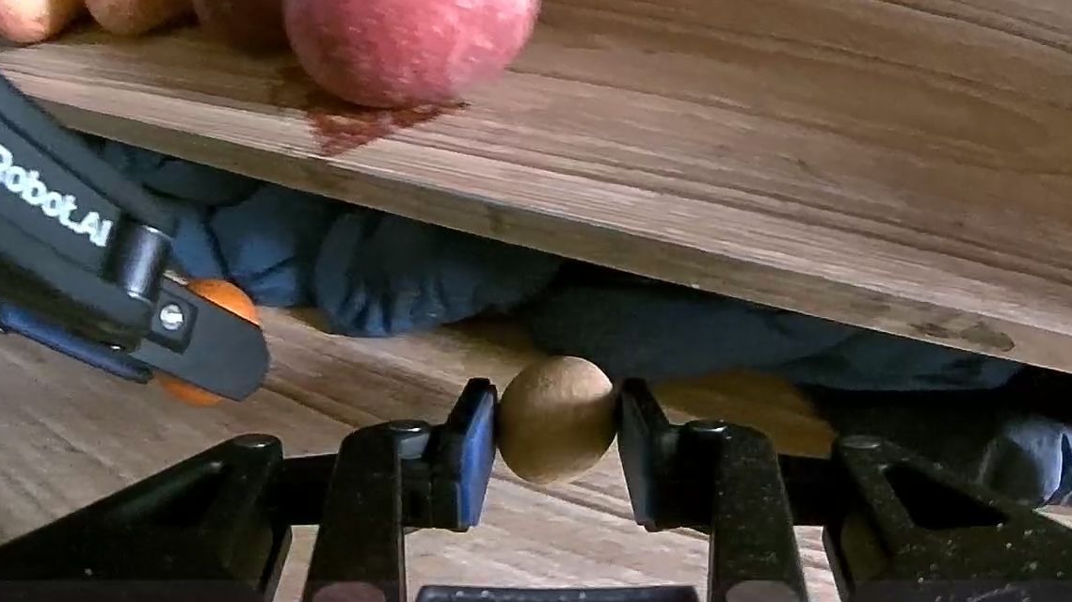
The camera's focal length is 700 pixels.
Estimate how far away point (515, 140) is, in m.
0.178
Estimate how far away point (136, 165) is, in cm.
21.6
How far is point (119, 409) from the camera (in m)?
0.190
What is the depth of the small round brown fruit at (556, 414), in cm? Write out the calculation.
Real size ≈ 2.4 cm
Opposite edges: (556, 357), (556, 480)
Apparent size = 480 - 357 = 123 px
Depth = focal length * real size / apparent size = 700 * 2.4 / 123 = 13.7 cm
